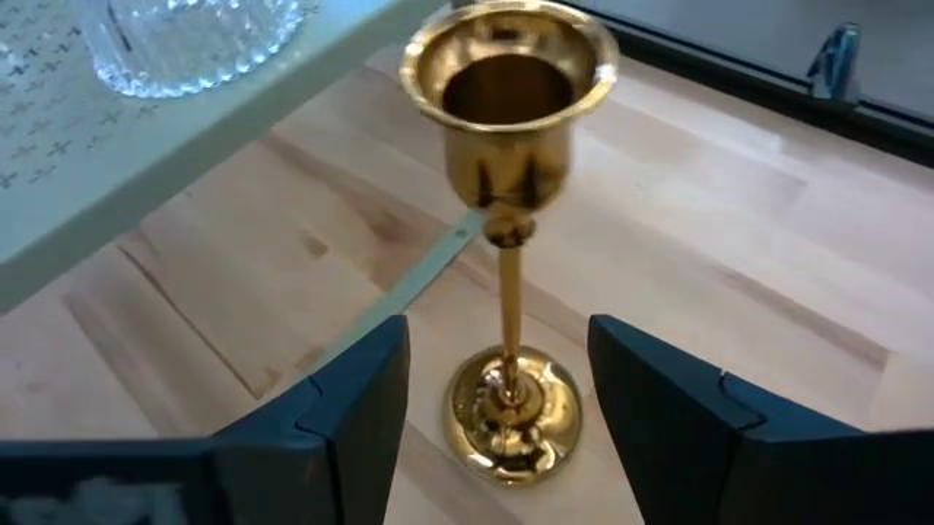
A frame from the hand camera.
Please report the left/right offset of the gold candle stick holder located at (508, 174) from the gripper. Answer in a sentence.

Seen from the wrist camera, the gold candle stick holder located at (508, 174) is offset from the fingertips by 0.3 centimetres to the left.

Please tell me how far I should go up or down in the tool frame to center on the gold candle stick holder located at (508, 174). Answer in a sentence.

To line the gripper up with the gold candle stick holder located at (508, 174) in its own frame, it must move 4.2 centimetres up.

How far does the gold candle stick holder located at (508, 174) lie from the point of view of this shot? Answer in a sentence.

From the viewpoint of this photo, the gold candle stick holder located at (508, 174) is 8.0 centimetres away.

